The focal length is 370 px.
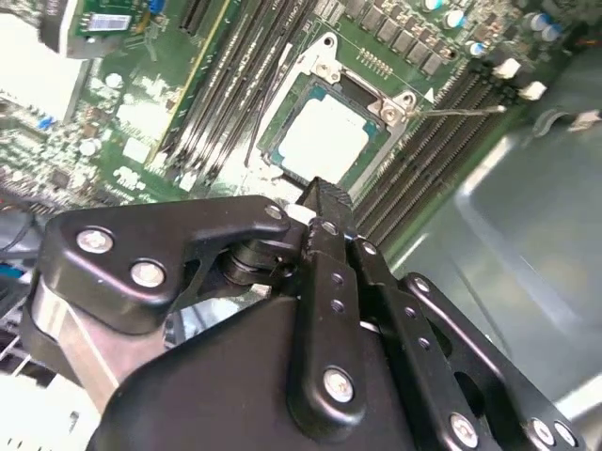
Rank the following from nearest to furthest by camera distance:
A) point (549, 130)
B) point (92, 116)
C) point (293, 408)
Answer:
1. point (293, 408)
2. point (549, 130)
3. point (92, 116)

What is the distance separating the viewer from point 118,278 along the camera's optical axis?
67 mm

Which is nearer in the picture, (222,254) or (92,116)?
(222,254)

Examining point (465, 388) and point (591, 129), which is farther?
point (591, 129)

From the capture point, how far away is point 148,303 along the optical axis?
0.220 feet

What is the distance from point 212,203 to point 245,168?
0.140 m

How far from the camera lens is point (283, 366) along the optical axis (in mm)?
71

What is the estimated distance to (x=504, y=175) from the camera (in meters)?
0.219

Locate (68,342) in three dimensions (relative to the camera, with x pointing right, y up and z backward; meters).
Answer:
(-0.044, -0.023, -0.070)

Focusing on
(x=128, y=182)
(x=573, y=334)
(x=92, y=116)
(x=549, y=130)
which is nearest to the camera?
(x=573, y=334)

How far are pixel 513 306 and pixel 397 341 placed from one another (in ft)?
0.356

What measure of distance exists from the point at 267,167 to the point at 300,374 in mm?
182

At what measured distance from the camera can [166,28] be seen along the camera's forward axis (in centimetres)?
20.4

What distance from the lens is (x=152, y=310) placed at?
2.69 inches

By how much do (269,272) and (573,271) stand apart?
12.7 cm

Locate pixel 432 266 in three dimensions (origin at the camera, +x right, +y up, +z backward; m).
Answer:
(0.083, -0.027, -0.232)

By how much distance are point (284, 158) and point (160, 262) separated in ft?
0.538

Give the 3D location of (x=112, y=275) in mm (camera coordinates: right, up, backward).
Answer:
(-34, -10, -67)

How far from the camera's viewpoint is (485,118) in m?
0.223

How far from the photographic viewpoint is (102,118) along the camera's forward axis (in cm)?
22.7

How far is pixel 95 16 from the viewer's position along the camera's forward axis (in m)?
0.148

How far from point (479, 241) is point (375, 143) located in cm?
8.3

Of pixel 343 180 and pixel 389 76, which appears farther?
pixel 343 180
